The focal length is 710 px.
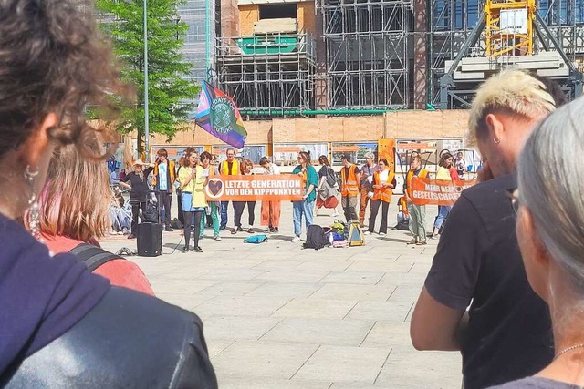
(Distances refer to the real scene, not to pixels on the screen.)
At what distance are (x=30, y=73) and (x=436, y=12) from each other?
46.4m

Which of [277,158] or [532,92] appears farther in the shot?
[277,158]

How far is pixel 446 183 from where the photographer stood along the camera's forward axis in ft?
47.4

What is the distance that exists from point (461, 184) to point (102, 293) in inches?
552

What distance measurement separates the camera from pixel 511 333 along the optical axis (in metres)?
2.17

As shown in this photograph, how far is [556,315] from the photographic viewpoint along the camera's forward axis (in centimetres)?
124

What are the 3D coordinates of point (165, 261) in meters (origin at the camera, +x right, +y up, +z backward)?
(-2.09, -1.11, -11.73)

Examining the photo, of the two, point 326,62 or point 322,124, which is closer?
point 322,124

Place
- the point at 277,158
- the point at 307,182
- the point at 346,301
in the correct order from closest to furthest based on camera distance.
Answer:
the point at 346,301 → the point at 307,182 → the point at 277,158

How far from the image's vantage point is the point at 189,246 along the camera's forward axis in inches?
527

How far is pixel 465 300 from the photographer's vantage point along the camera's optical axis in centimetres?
222

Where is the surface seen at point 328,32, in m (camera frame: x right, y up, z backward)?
(2.39, 10.51, -46.03)

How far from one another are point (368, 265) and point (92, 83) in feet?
33.1

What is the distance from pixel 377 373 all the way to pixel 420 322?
3296mm

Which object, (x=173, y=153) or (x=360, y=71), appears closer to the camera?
(x=173, y=153)

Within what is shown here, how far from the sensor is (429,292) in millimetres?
2260

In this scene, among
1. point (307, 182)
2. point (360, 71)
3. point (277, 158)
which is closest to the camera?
point (307, 182)

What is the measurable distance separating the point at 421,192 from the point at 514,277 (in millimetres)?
11848

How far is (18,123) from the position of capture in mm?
1117

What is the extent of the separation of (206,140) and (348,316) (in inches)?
1245

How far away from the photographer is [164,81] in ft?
106

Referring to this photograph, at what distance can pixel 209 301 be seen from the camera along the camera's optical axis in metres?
8.32

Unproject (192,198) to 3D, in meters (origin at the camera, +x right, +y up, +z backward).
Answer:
(-1.83, -0.07, -13.05)
